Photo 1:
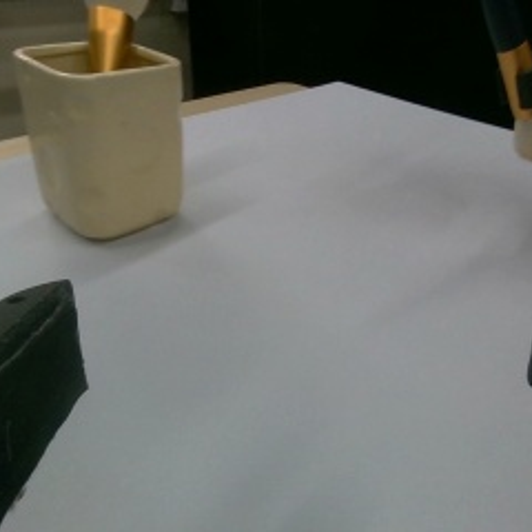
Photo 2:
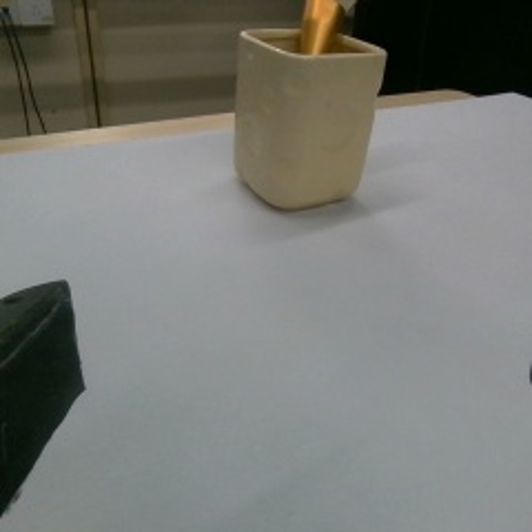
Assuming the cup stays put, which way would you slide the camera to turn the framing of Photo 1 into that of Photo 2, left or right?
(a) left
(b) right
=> a
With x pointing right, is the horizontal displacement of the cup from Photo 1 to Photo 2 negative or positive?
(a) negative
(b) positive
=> b
